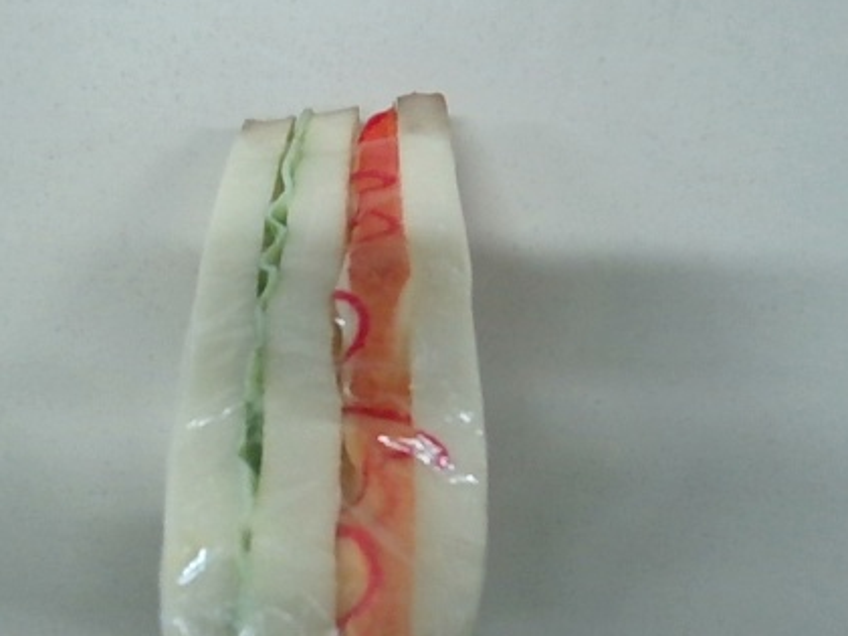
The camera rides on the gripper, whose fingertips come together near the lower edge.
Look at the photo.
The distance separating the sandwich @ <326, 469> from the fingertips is 7 centimeters.
